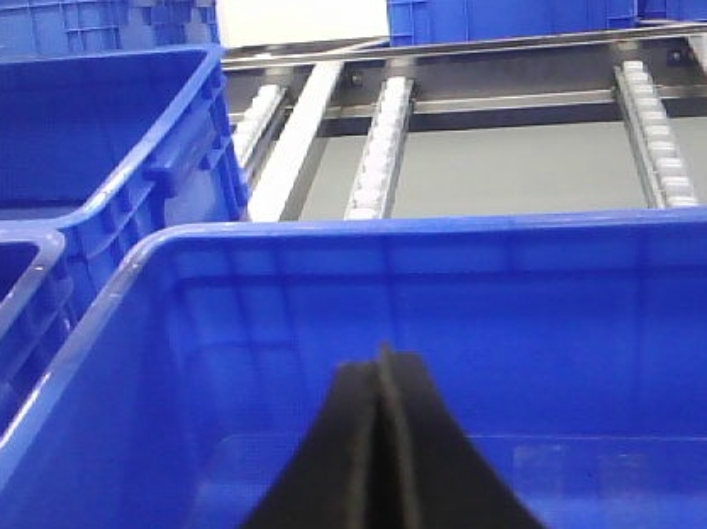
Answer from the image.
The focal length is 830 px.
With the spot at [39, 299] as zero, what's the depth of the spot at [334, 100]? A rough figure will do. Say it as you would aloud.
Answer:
Six hundred eight millimetres.
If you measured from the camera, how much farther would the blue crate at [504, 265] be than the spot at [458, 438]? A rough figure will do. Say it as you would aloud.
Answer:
Three hundred seventy-three millimetres.
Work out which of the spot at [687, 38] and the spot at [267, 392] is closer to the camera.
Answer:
The spot at [267, 392].
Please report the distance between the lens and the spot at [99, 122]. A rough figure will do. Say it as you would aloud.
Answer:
Eight hundred twenty-eight millimetres.
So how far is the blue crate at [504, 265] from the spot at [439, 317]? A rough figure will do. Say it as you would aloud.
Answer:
Fifty-three millimetres.
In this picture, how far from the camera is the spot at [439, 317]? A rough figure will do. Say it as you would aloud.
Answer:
Four hundred ninety-two millimetres.
